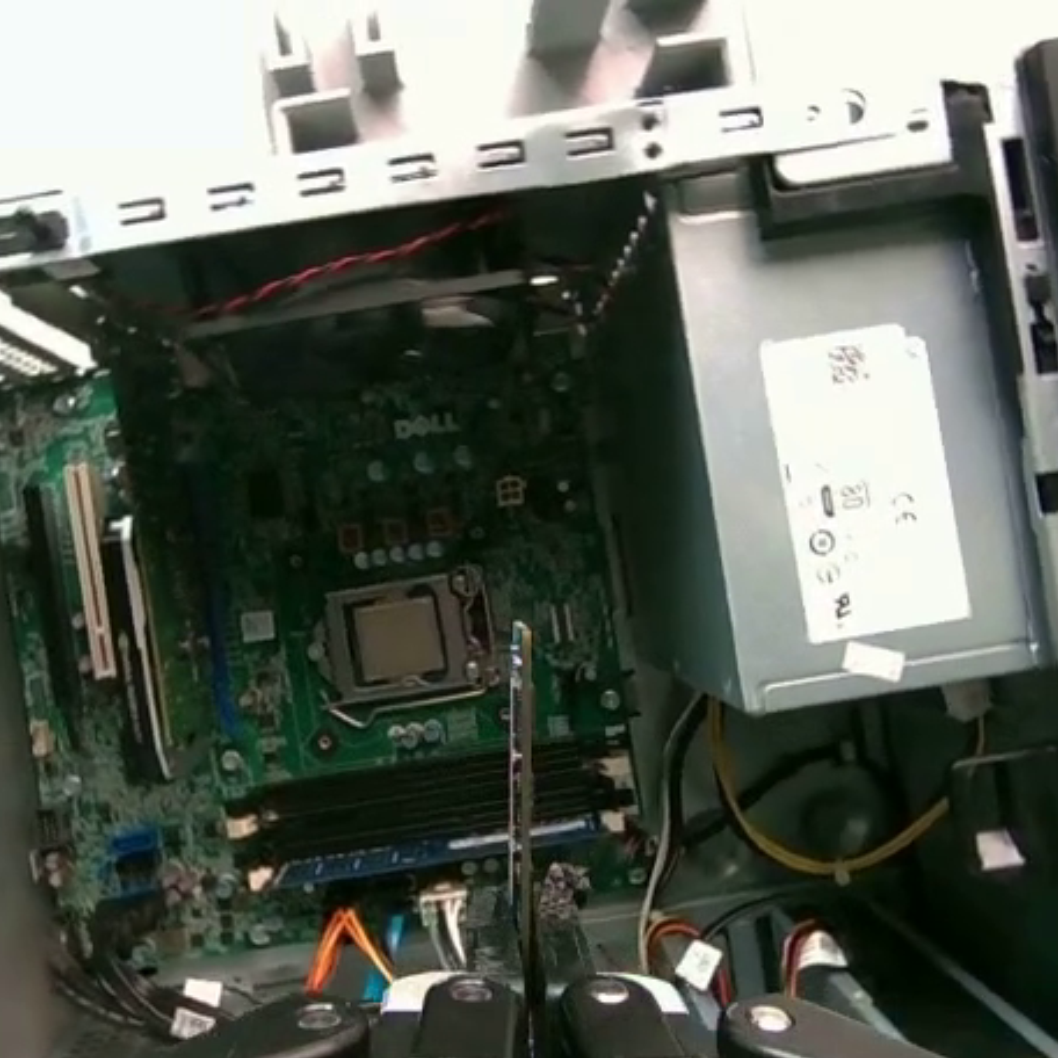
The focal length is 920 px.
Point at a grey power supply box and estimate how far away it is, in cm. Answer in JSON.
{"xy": [824, 511], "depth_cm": 23.6}
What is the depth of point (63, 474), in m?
0.363
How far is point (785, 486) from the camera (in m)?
0.236
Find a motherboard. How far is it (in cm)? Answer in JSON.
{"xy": [272, 578], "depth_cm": 37.7}
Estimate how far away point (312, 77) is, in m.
0.374
